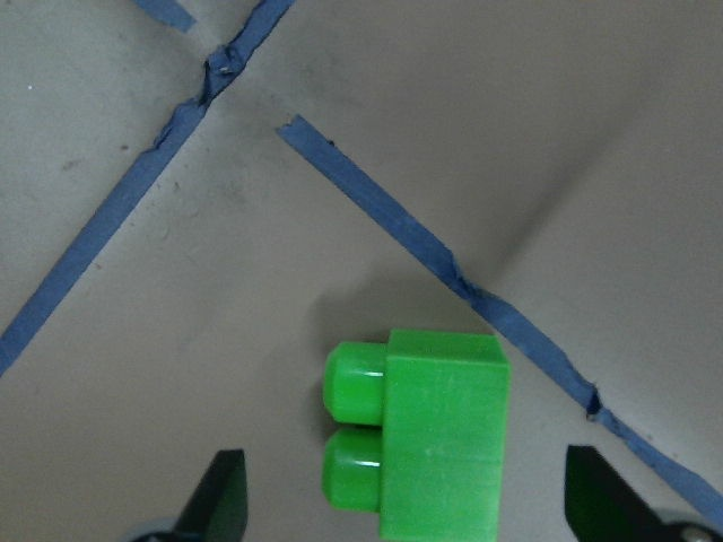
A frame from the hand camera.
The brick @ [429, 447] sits 162 mm from the camera.
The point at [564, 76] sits 172 mm from the camera.
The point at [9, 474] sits 214 mm from the camera.
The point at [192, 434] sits 204 mm from the camera.
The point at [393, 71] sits 176 mm from the camera.
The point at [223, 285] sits 193 mm from the camera.
